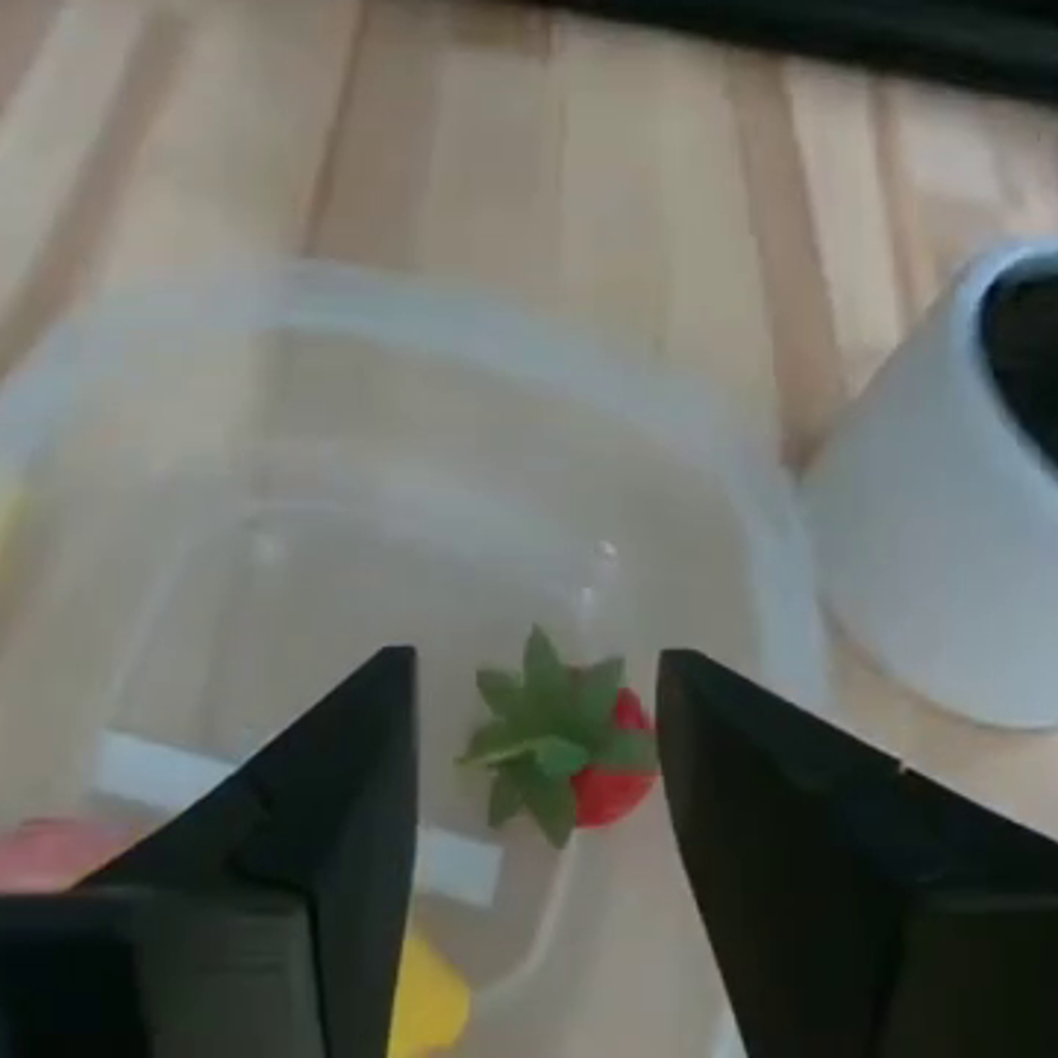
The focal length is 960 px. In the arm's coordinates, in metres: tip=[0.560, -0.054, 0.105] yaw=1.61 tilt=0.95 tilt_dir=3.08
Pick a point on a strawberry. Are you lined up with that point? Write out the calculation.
Strawberry: pixel (565, 747)
Spot straight below the gripper: (453, 891)
Offset right in the image: about 0.017 m
Offset up in the image: about 0.018 m
Image right, in the arm's axes = (cos(yaw), sin(yaw)) = (cos(1.61), sin(1.61)) = (-0.039, 0.999)
Image up, in the arm's axes = (-sin(yaw), cos(yaw)) = (-0.999, -0.039)
Move = offset right * image right + offset up * image up = 0.017 * (-0.039, 0.999) + 0.018 * (-0.999, -0.039) = (-0.019, 0.016) m
New position = tip + move = (0.560, -0.054) + (-0.019, 0.016) = (0.541, -0.038) m
Distance to move = sqrt((-0.019)^2 + 0.016^2) = 0.025 m
Lined up (within 0.02 m)? 0.025 >= 0.02, so no
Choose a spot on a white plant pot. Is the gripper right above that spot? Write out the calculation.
White plant pot: pixel (1027, 612)
Spot straight below the gripper: (453, 891)
Offset right in the image: about 0.114 m
Offset up in the image: about 0.051 m
Image right, in the arm's axes = (cos(yaw), sin(yaw)) = (cos(1.61), sin(1.61)) = (-0.039, 0.999)
Image up, in the arm's axes = (-sin(yaw), cos(yaw)) = (-0.999, -0.039)
Move = offset right * image right + offset up * image up = 0.114 * (-0.039, 0.999) + 0.051 * (-0.999, -0.039) = (-0.055, 0.112) m
New position = tip + move = (0.560, -0.054) + (-0.055, 0.112) = (0.505, 0.058) m
Distance to move = sqrt((-0.055)^2 + 0.112^2) = 0.125 m
Lined up (within 0.02 m)? 0.125 >= 0.02, so no
